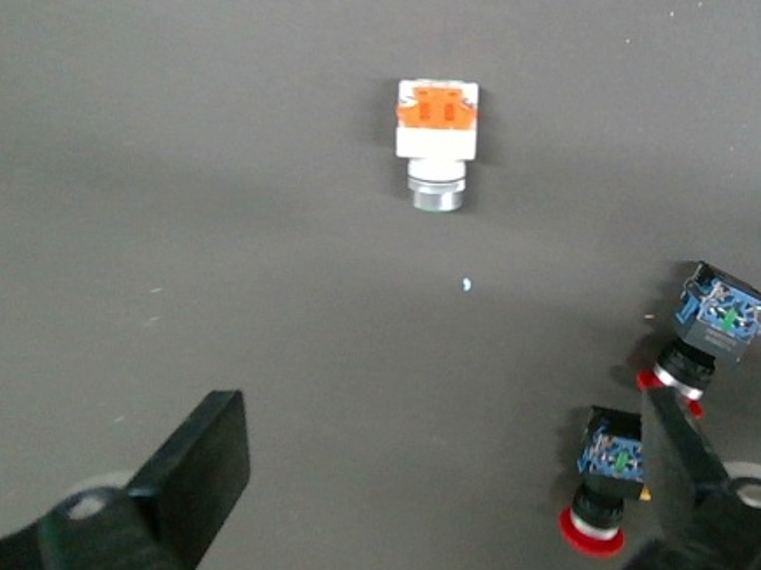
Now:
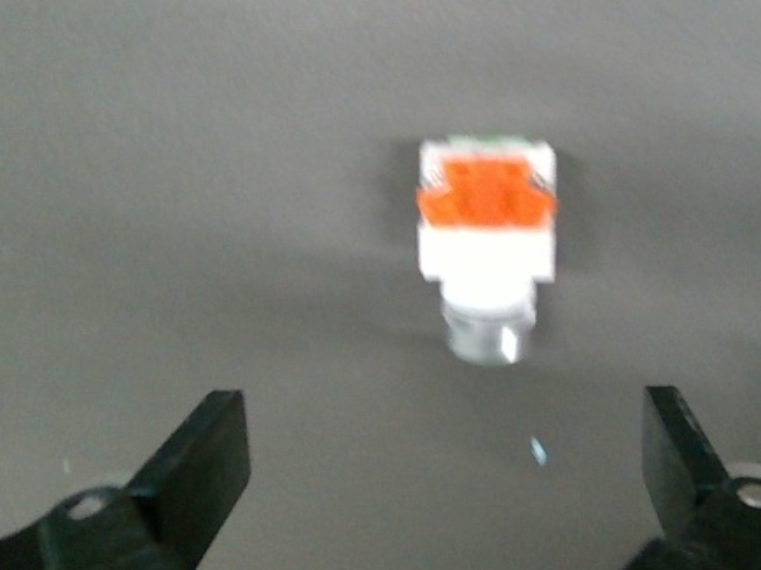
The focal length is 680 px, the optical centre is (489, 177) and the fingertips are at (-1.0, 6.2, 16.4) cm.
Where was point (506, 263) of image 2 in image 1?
[448, 149]
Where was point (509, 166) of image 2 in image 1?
[451, 92]
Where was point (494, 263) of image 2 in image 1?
[440, 148]
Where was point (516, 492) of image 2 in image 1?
[450, 308]
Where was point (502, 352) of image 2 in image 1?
[444, 207]
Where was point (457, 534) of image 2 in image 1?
[411, 337]
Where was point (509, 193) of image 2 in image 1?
[450, 108]
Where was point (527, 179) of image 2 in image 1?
[461, 100]
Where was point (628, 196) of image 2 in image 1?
[524, 117]
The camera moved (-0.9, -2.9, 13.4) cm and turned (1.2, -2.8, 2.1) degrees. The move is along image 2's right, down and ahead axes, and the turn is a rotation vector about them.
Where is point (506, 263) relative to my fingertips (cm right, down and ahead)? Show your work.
Match in image 1: (448, 149)
Lens distortion: small
Corrected for the turn = (448, 149) rotated by (-1.2, 2.8, -2.1) degrees = (481, 164)
Parallax in y = 164 − 263 = -99 px
Pixels from centre = 164 − 177 = -13 px
Depth = (focal length × move down − pixels from centre × move ahead) / parallax = (680 × (-2.9) − (-13) × 13.4) / (-99) = (-1972 − (-174.2)) / (-99) = -1797.8 / (-99) = 18.2 cm
Right of the camera = (x − centre x) × depth / focal length = (506 − 489) × 18.2 / 680 = 0.5 cm
Down from the camera = (y − centre y) × depth / focal length = (263 − 177) × 18.2 / 680 = 2.3 cm
From the fingertips = (right, down, depth) − fingertips = (0.5, 2.3, 18.2) − (-1.0, 6.2, 16.4) = (1.5, -3.9, 1.8) cm
Between the fingers? no
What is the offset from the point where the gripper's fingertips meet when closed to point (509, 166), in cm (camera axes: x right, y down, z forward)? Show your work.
Match in image 1: (451, 92)
Lens distortion: small
Corrected for the turn = (451, 92) rotated by (-1.2, 2.8, -2.1) degrees = (482, 107)
Parallax in y = 107 − 166 = -59 px
Pixels from centre = 107 − 177 = -70 px
Depth = (focal length × move down − pixels from centre × move ahead) / parallax = (680 × (-2.9) − (-70) × 13.4) / (-59) = (-1972 − (-938)) / (-59) = -1034 / (-59) = 17.5 cm
Right of the camera = (x − centre x) × depth / focal length = (509 − 489) × 17.5 / 680 = 0.5 cm
Down from the camera = (y − centre y) × depth / focal length = (166 − 177) × 17.5 / 680 = -0.3 cm
From the fingertips = (right, down, depth) − fingertips = (0.5, -0.3, 17.5) − (-1.0, 6.2, 16.4) = (1.5, -6.5, 1.1) cm
Between the fingers? no
